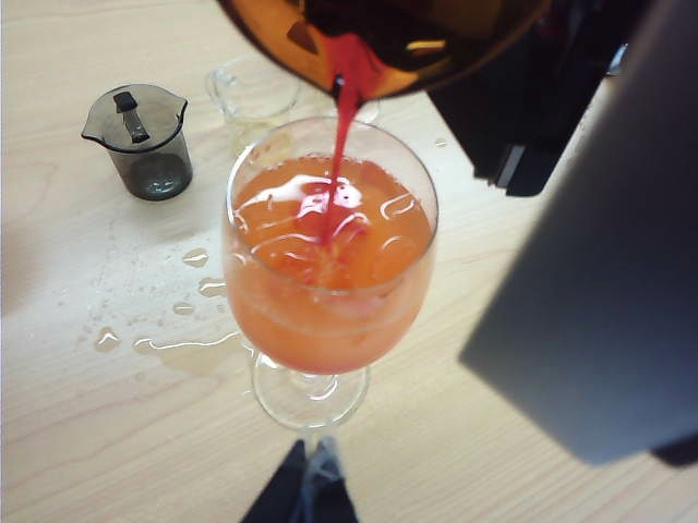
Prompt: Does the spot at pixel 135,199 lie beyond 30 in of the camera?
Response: no

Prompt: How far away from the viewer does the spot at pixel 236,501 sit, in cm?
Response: Roughly 28.4 cm.

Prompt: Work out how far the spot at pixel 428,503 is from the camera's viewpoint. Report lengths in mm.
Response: About 296 mm.

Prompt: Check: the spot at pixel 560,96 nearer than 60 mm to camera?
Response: no

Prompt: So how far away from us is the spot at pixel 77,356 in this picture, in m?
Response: It's roughly 0.309 m from the lens.

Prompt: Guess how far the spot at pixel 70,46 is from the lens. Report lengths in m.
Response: About 0.425 m.

